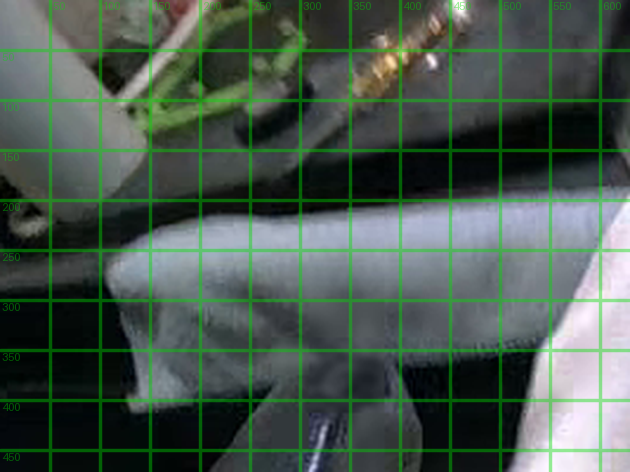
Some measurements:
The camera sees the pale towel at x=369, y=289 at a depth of 276 millimetres.
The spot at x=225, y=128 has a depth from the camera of 739 millimetres.
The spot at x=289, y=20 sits 846 millimetres from the camera.
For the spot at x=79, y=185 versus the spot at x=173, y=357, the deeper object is the spot at x=79, y=185.
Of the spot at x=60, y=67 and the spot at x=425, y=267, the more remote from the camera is the spot at x=60, y=67.
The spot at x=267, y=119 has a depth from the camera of 688 millimetres.
